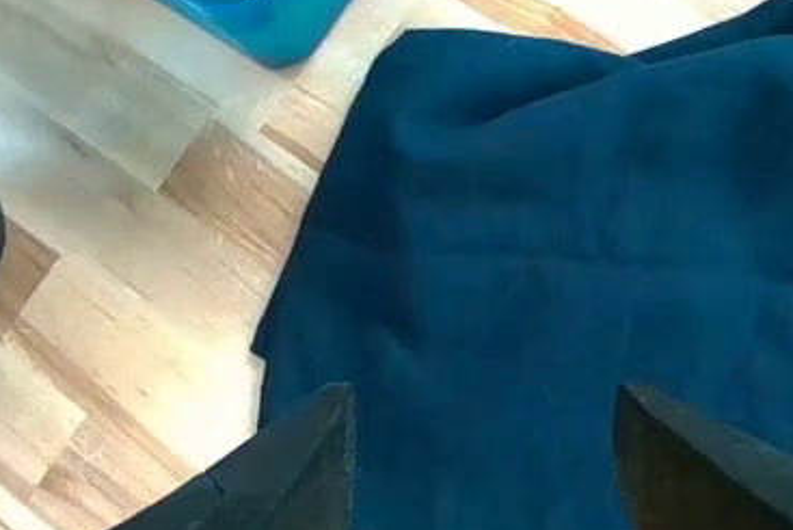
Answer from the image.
Query: How much left-right adjustment before the fingers are lined up with the navy cloth at (629,271)?
[A] 6.3 cm right [B] 6.3 cm left
Result: A
Query: How far ahead of the fingertips, in the direction they point, is the navy cloth at (629,271)?
[A] 14.6 cm [B] 45.0 cm [C] 25.6 cm
Result: A
